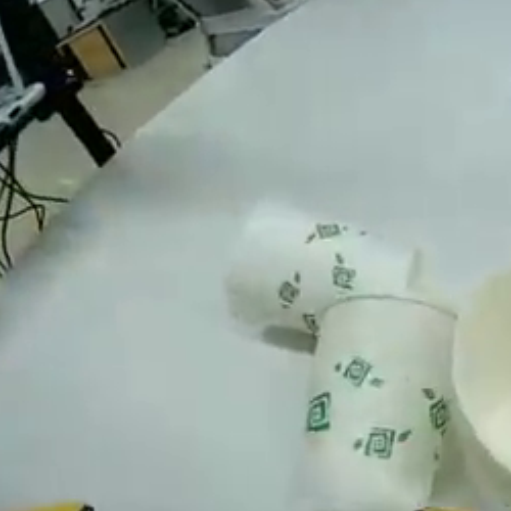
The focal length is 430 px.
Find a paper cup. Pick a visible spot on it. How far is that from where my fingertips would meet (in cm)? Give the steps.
Where the fingertips would meet: at (283, 479), depth ≈ 12.8 cm
Paper cup: at (299, 264), depth ≈ 20.5 cm
Ahead = object depth - fingertip depth = 20.5 - 12.8 = 7.7 cm
Right of the fingertips ≈ 1.4 cm
Down from the fingertips ≈ -7.4 cm
Straight-line distance = √(ahead² + right² + down²) = √(7.7² + 1.4² + (-7.4)²) = 10.8 cm
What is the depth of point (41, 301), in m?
0.399
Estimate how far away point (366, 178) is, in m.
0.318
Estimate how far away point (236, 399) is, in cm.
24.4
